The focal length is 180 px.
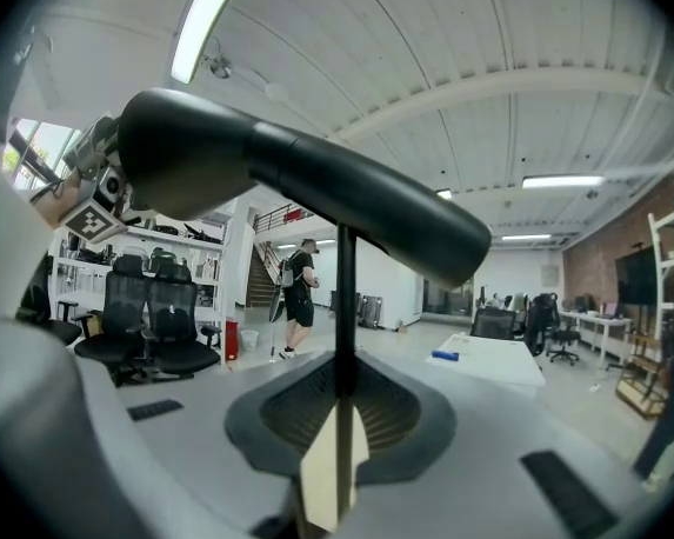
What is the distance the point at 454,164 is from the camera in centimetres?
187.9

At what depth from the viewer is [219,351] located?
1.855 metres

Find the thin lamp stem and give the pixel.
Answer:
(345, 299)

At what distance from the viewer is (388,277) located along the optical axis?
177.91 inches

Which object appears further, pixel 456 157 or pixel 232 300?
pixel 232 300

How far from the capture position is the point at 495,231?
3387 mm

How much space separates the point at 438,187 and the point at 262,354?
12.239ft

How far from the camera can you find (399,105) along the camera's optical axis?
1.193m

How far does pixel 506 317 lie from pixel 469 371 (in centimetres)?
146.8

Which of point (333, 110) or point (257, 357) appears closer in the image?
point (333, 110)

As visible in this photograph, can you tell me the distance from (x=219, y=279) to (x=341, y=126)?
2412 mm

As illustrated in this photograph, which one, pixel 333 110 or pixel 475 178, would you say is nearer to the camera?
pixel 333 110

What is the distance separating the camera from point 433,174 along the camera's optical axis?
2211 millimetres

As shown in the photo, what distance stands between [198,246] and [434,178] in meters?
3.353

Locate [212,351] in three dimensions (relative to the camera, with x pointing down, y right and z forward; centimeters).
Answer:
(68.8, -105.4, 127.3)

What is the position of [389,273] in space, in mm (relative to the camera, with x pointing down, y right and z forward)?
(113, 1378, 4504)

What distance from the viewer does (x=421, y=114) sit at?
1301 mm

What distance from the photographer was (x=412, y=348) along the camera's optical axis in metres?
2.986
